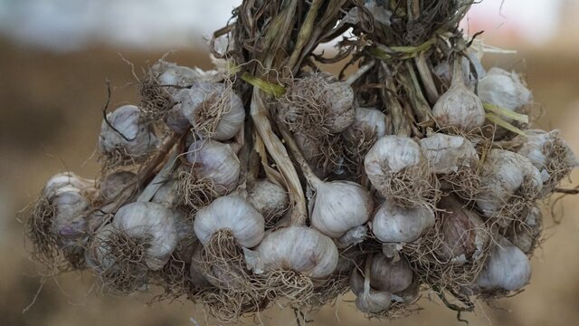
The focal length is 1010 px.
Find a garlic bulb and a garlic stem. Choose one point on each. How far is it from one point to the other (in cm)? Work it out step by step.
Garlic bulb: at (140, 232), depth ≈ 65.0 cm
Garlic stem: at (280, 158), depth ≈ 68.2 cm
Offset across the image ≈ 10.1 cm
Depth offset = 68.2 - 65.0 = 3.2 cm
Distance = sqrt(offset across the image^2 + depth offset^2) = sqrt(10.1^2 + 3.2^2) = 10.6 cm
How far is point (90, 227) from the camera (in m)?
0.691
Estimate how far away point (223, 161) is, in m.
0.654
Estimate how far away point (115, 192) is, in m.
0.710
